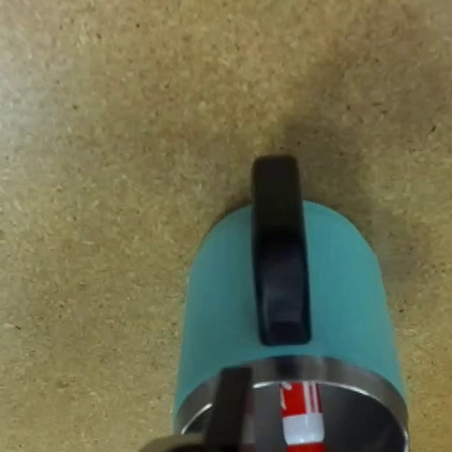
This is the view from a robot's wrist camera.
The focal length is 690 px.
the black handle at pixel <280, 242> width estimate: 0.017 m
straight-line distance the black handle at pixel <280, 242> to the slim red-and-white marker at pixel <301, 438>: 0.094 m
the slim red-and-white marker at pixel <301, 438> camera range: 0.276 m
